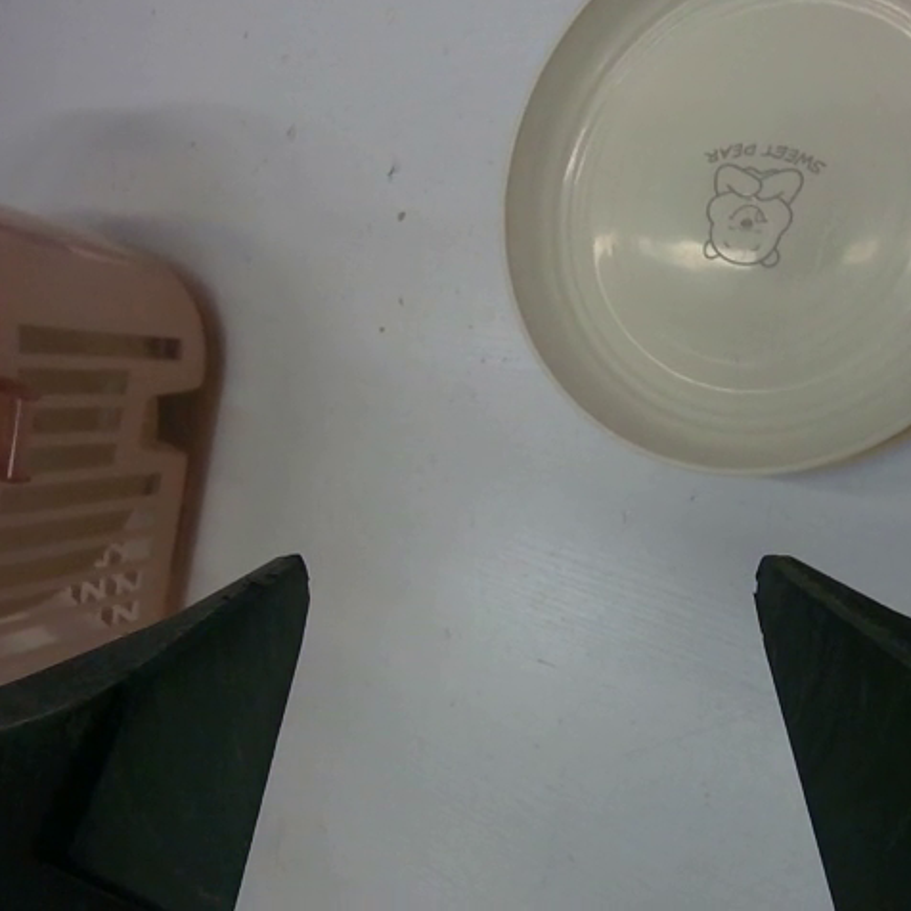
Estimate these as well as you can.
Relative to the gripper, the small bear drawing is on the right.
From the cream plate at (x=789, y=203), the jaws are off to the left as seen in the photo.
